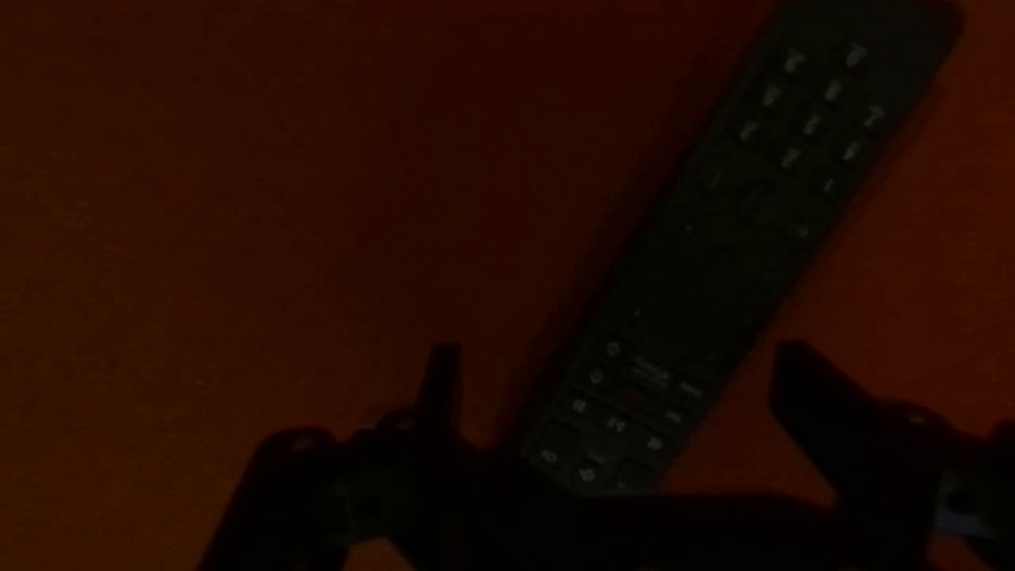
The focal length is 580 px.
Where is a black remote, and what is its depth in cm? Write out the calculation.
Pixel: (847, 54)
Edge pixels: (667, 185), (799, 273)
Span in the image = √((799 - 667)² + (273 - 185)²) = 159 px
True span ≈ 4.6 cm
Depth = focal length · true span / span in the image = 580 · 4.6 / 159 = 16.8 cm
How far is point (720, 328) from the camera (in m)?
0.168
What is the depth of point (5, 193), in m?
0.174
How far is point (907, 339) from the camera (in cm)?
18.9
